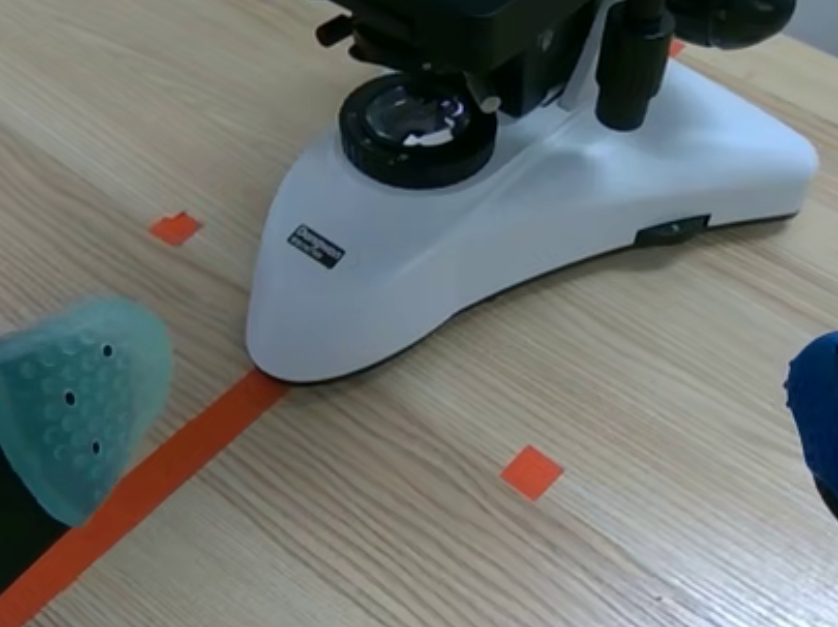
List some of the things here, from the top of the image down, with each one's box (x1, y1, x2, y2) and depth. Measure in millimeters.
1. orange tape: [149, 211, 203, 246]; 393 mm
2. orange tape: [501, 445, 563, 501]; 334 mm

